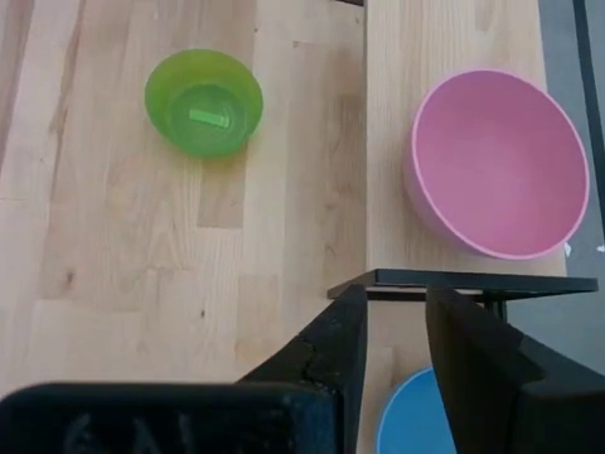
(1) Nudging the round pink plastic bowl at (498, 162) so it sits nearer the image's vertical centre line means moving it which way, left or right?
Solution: left
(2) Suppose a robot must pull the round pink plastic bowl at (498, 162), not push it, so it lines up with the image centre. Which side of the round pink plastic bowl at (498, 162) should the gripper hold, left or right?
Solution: left
